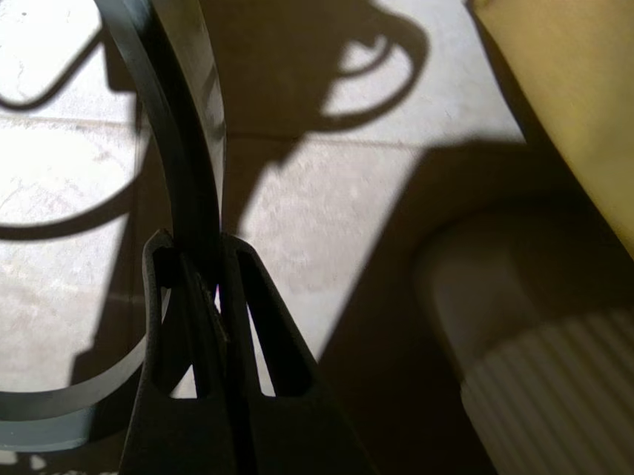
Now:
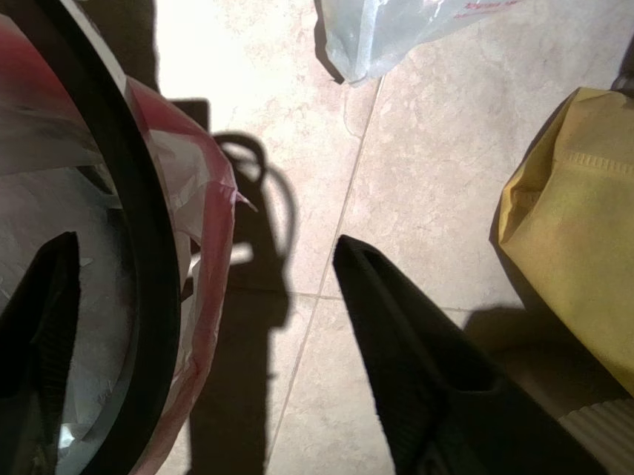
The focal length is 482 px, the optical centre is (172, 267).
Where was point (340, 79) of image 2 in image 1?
out of view
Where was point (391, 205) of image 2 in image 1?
out of view
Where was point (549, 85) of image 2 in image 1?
out of view
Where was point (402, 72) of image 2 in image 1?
out of view
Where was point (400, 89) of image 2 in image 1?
out of view
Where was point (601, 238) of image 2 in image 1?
out of view
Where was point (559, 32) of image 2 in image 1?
out of view
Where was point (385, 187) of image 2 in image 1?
out of view
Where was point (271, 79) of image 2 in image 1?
out of view
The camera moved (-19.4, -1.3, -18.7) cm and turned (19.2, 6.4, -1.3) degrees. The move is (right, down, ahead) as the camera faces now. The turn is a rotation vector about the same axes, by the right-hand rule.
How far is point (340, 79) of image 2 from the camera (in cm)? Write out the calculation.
In image 1: out of view, so can't triangulate
Estimated depth ≈ 39.1 cm
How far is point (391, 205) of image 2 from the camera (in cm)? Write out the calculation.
In image 1: out of view, so can't triangulate
Estimated depth ≈ 44.2 cm
